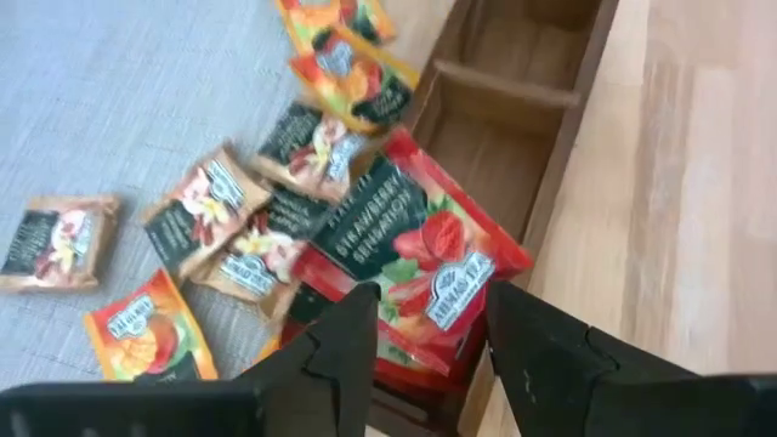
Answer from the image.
the orange-red packet located at (143, 331) forward separation from the jaw tips along the tool axis: 8.5 centimetres.
fingertip distance (the top red strawberry packet located at (408, 237)): 3.3 centimetres.
in-hand camera vertical offset from the gripper axis to the orange-red packet located at (143, 331): 7.5 centimetres down.
the wooden tray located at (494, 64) along-axis offset from the jaw tips: 16.1 centimetres.
pre-approach gripper alignment for the wooden tray: 5.2 centimetres to the right / 6.4 centimetres up.
the orange-red packet located at (143, 331) L/R of the jaws: Left.
